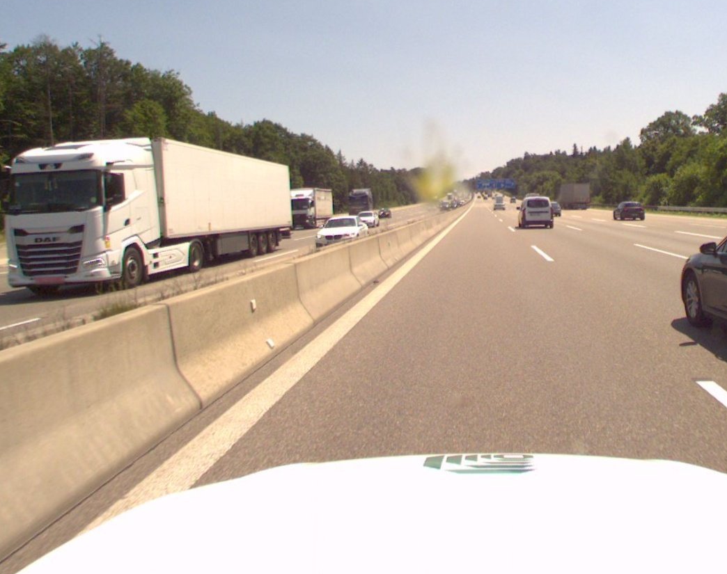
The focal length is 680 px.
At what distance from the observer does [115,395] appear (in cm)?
463

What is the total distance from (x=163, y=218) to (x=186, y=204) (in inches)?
61.5

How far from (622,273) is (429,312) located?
19.7 feet

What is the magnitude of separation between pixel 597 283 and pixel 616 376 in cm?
666

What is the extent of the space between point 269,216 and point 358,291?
18647 millimetres

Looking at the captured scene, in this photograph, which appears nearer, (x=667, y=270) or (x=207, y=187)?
(x=667, y=270)

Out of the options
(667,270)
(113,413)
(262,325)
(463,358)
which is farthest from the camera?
(667,270)

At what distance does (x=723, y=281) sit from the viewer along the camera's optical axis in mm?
6727

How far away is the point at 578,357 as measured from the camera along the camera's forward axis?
252 inches

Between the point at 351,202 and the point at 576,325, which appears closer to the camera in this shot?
the point at 576,325

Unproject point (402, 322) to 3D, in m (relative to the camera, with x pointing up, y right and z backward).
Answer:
(-0.43, 0.57, -8.82)

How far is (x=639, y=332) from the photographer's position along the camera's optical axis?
7.49 metres

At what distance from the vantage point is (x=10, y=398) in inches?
147

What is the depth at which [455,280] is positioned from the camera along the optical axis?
13.2 m

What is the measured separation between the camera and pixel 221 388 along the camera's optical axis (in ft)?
19.2

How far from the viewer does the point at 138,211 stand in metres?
19.0

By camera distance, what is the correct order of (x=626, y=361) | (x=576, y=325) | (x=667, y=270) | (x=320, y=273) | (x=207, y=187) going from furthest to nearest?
(x=207, y=187), (x=667, y=270), (x=320, y=273), (x=576, y=325), (x=626, y=361)

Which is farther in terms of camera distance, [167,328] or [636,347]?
[636,347]

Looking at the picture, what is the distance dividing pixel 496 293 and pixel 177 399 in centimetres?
706

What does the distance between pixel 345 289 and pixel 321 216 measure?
198ft

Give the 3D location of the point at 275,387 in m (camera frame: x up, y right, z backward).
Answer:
(-0.80, -0.68, -6.01)

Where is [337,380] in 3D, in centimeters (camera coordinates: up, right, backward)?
(-77, -17, -601)

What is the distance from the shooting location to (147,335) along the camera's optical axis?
16.7 ft
